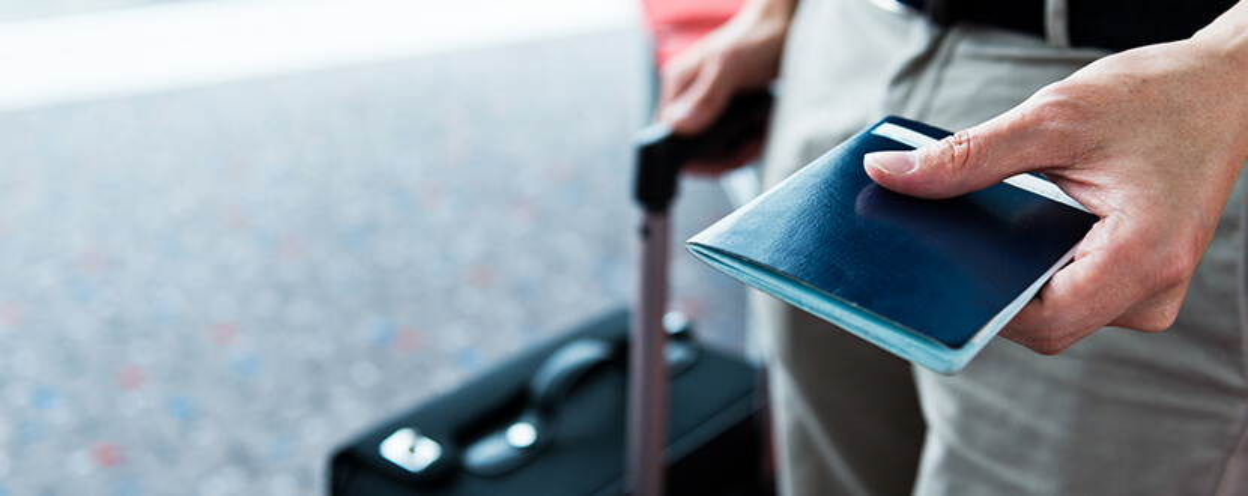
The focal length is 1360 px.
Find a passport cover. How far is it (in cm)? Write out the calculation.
Position in the image: (898, 250)
Opposite edges: (693, 238), (1066, 262)
Apparent size = sqrt((1066 - 693)^2 + (262 - 238)^2) = 374 px
Physical size ≈ 13.4 cm
Depth = focal length * physical size / apparent size = 1360 * 13.4 / 374 = 48.7 cm
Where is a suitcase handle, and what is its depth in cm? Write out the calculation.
Position in the image: (693, 148)
Opposite edges: (633, 187), (772, 96)
Apparent size = sqrt((772 - 633)^2 + (187 - 96)^2) = 166 px
Physical size ≈ 9.5 cm
Depth = focal length * physical size / apparent size = 1360 * 9.5 / 166 = 77.8 cm
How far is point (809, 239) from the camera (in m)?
0.489
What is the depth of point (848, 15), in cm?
72.7
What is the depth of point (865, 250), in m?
0.485
